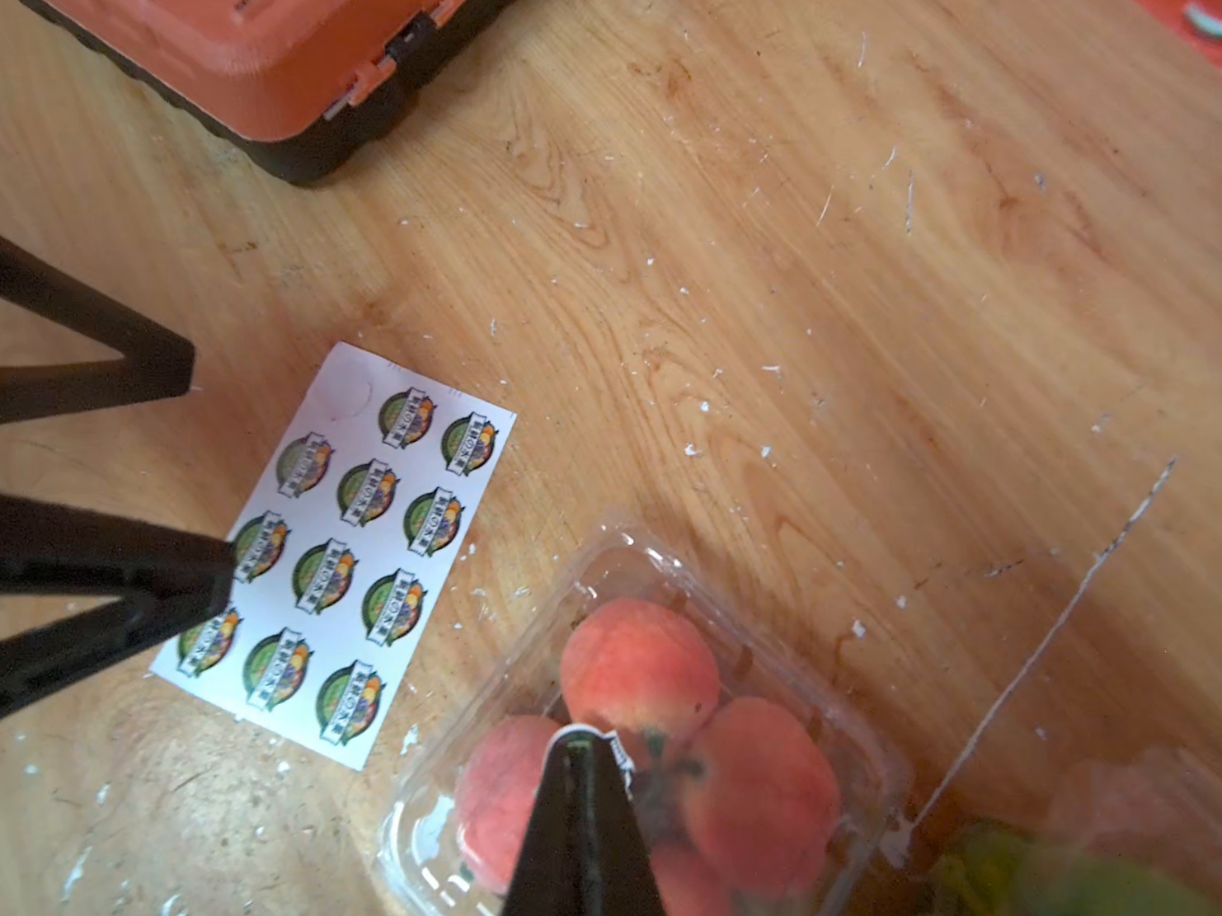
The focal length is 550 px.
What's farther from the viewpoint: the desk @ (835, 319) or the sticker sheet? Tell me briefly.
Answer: It would be the desk.
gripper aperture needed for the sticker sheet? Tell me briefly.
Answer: Just about 7.6 centimeters.
